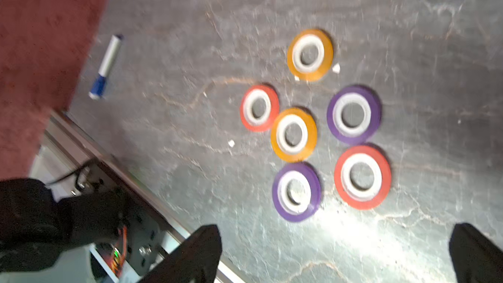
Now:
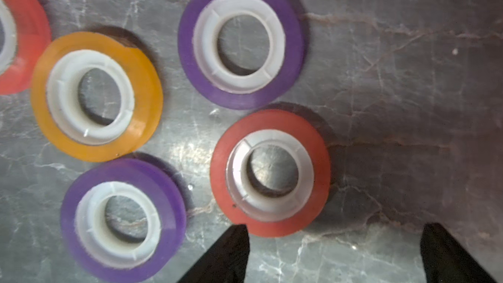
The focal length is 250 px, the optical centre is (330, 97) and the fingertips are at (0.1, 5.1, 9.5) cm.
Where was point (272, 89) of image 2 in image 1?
[364, 135]
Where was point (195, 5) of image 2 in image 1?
[334, 98]
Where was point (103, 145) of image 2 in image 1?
[291, 155]
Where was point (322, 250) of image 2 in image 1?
[385, 225]
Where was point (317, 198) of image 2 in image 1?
[383, 192]
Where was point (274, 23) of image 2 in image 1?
[366, 106]
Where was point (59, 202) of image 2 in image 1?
[270, 180]
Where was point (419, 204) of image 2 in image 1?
[441, 206]
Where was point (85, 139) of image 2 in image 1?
[285, 151]
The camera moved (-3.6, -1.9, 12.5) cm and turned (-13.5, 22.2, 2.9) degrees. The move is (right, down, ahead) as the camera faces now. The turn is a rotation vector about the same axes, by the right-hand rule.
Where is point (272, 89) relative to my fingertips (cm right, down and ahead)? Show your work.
Same point in image 1: (364, 135)
Lens distortion: small, but non-square pixels can throw off triangulation
Estimated depth ~ 10.9 cm
Right of the camera = (x - centre x) * depth / focal length = (272 - 330) * 10.9 / 250 = -2.5 cm
Down from the camera = (y - centre y) * depth / focal length = (89 - 97) * 10.9 / 250 = -0.3 cm
Offset = (right, down, depth) - fingertips = (-2.5, -0.3, 10.9) - (0.1, 5.1, 9.5) = (-2.6, -5.4, 1.4) cm
Between the fingers? no
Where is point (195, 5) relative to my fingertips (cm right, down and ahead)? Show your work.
Same point in image 1: (334, 98)
Lens distortion: small
Without the rotation = (334, 98) rotated by (13.5, -22.2, -2.9) degrees = (229, 38)
Disparity in x = 229 - 195 = 34 px
Pixels from centre = 229 - 330 = -101 px
Depth = (focal length * move right - pixels from centre * move ahead) / disparity = (250 * (-3.6) - (-101) * 12.5) / 34 = (-900 - (-1262.5)) / 34 = 362.5 / 34 = 10.7 cm
Right of the camera ~ -5.8 cm
Down from the camera ~ -3.7 cm
Offset = (right, down, depth) - fingertips = (-5.8, -3.7, 10.7) - (0.1, 5.1, 9.5) = (-5.9, -8.8, 1.2) cm
Between the fingers? no
